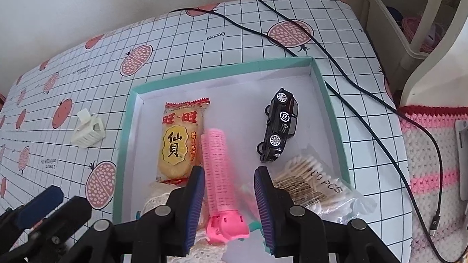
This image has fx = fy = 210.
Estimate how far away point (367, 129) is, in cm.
19.2
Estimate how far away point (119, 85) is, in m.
0.310
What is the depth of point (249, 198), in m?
0.163
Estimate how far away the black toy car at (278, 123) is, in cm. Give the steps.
Actual size ≈ 6.9 cm
Opposite edges: (271, 161), (286, 90)
Apparent size = √((286 - 271)² + (161 - 90)²) = 73 px
Depth = focal length · actual size / apparent size = 210 · 6.9 / 73 = 19.8 cm
